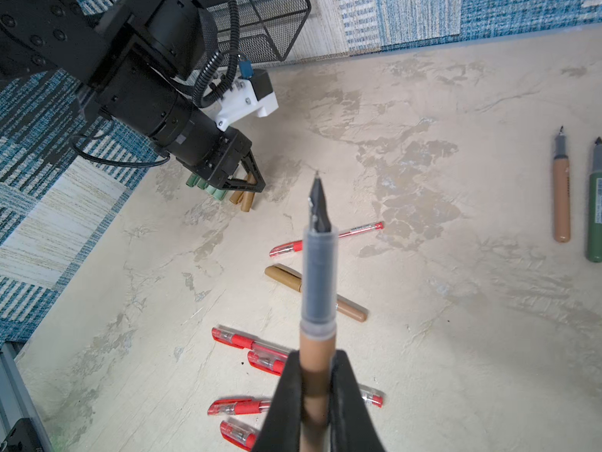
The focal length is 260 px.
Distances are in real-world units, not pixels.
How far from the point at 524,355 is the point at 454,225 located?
0.389 ft

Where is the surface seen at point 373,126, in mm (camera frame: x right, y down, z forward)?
(109, -139, 380)

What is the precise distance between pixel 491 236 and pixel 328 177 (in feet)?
0.686

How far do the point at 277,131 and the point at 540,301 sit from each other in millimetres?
428

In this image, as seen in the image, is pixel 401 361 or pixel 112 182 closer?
pixel 401 361

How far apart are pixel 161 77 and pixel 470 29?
1.473ft

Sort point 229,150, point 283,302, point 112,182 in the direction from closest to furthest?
point 229,150 < point 283,302 < point 112,182

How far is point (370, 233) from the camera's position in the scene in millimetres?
306

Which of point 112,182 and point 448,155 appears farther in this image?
point 112,182

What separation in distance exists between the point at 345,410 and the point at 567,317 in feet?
0.787

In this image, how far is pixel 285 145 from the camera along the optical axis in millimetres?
451

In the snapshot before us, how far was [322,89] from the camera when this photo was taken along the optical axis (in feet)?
1.566

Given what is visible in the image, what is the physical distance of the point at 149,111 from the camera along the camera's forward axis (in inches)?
9.86

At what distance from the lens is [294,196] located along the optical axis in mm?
387

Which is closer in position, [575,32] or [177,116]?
[177,116]

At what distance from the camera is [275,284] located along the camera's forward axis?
13.17 inches

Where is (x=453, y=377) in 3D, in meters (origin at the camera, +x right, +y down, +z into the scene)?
(0.129, 0.119, 0.214)

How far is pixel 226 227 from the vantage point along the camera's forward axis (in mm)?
423

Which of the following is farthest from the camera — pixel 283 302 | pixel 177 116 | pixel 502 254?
pixel 283 302

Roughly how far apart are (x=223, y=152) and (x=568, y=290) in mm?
347

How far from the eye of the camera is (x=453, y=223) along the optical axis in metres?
0.268

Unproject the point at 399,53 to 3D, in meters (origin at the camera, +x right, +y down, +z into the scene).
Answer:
(0.170, -0.277, 0.432)

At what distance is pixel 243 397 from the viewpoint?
289 mm
